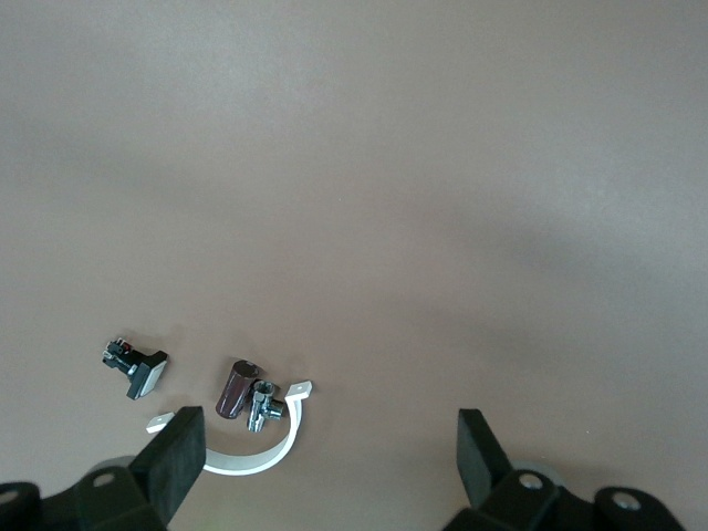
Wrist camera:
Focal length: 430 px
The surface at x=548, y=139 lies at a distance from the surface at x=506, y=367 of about 241 mm.
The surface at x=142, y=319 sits 472 mm from the camera.
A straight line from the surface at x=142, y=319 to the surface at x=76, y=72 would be 252 mm long.
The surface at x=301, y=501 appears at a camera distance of 536 mm.
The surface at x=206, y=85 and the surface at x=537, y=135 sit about 313 mm from each other.
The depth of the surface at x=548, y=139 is 400 mm.
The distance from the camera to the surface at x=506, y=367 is 471 mm.
